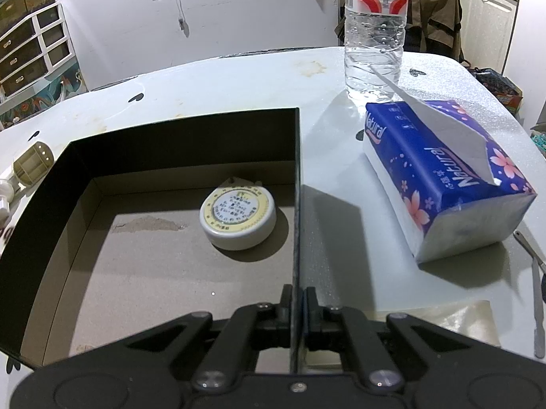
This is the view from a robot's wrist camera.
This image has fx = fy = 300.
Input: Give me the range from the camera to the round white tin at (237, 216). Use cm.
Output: It's 18.7 centimeters away.
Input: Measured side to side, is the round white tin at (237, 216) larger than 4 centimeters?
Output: Yes
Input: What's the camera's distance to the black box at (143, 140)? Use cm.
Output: It's 19.2 centimeters away.
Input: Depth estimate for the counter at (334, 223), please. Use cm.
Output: The camera is 20.4 centimeters from the counter at (334, 223).
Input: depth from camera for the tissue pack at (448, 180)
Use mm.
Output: 146 millimeters from the camera.
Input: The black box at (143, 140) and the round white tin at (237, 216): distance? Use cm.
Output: Around 9.5 centimeters.
